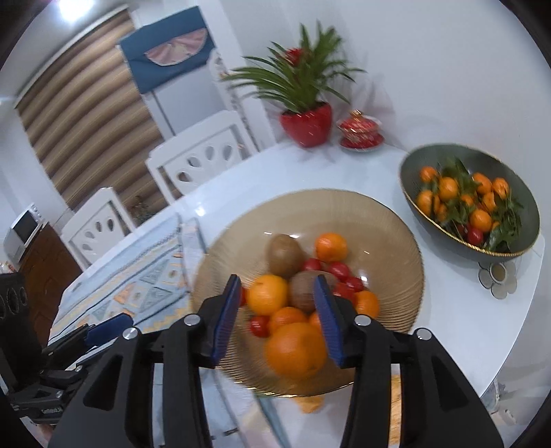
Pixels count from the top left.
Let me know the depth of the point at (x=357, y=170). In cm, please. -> around 44.7 cm
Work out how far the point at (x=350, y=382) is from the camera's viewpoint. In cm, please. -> around 12.7 cm
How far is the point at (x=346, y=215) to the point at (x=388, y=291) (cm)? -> around 12.6 cm
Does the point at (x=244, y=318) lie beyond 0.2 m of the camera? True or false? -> true
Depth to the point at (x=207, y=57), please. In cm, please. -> around 81.0 cm
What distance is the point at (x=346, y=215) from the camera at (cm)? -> around 29.6 cm
